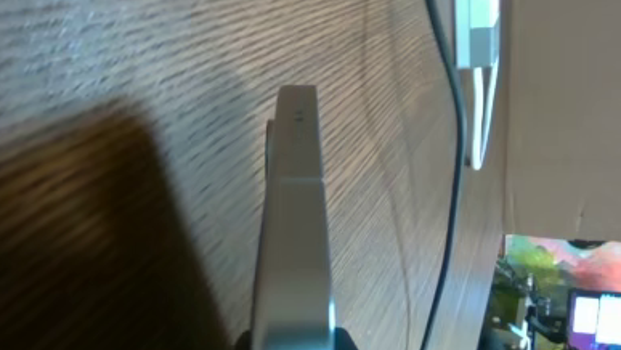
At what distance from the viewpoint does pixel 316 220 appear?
8.0 centimetres

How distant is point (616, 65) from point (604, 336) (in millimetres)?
1846

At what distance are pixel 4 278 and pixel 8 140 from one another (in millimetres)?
20

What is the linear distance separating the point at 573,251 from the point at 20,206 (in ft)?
8.19

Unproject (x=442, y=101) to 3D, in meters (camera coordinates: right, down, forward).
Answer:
(0.086, -0.048, 0.343)

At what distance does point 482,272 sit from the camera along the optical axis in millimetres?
621

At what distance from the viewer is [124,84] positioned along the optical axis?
3.71 inches

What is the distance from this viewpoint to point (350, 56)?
0.19 meters

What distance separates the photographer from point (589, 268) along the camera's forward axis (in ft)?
7.36

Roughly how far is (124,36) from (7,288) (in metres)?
0.05

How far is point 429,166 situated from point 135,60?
0.25 m

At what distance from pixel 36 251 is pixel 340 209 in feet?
0.41

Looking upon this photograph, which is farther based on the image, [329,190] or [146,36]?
[329,190]

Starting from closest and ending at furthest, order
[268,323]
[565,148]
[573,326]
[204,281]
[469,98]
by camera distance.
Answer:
[268,323] → [204,281] → [469,98] → [565,148] → [573,326]

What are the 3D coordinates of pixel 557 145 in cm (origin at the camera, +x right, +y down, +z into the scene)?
(36.4, -4.4, 77.5)

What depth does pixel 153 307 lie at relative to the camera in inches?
4.14

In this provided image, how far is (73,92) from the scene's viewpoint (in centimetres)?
8.4

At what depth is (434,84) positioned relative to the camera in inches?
12.43

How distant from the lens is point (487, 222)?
0.62 m

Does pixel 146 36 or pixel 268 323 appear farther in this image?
pixel 146 36

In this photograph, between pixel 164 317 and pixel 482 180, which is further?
pixel 482 180

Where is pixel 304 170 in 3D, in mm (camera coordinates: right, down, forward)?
(-1, -1, 90)

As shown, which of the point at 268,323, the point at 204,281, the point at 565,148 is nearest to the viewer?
the point at 268,323
